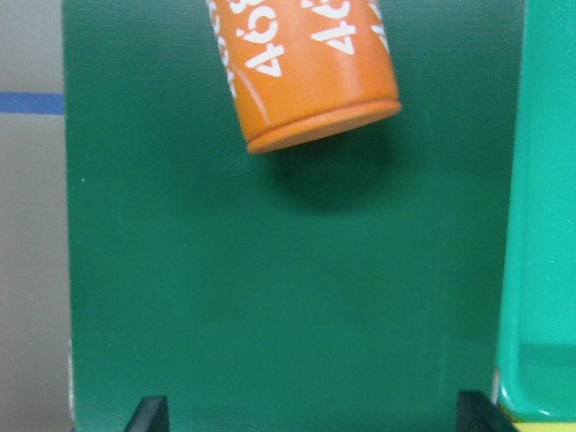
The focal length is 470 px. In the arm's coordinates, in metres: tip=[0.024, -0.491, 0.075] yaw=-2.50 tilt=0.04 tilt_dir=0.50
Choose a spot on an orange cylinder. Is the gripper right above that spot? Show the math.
Orange cylinder: pixel (305, 57)
Spot straight below the gripper: (309, 394)
Offset right in the image: about -0.001 m
Offset up in the image: about 0.108 m
Image right, in the arm's axes = (cos(yaw), sin(yaw)) = (cos(-2.50), sin(-2.50)) = (-0.801, -0.598)
Image up, in the arm's axes = (-sin(yaw), cos(yaw)) = (0.598, -0.801)
Move = offset right * image right + offset up * image up = -0.001 * (-0.801, -0.598) + 0.108 * (0.598, -0.801) = (0.065, -0.086) m
New position = tip + move = (0.024, -0.491) + (0.065, -0.086) = (0.089, -0.577) m
Length of the move = sqrt(0.065^2 + (-0.086)^2) = 0.108 m
Lined up (within 0.02 m)? 0.108 >= 0.02, so no
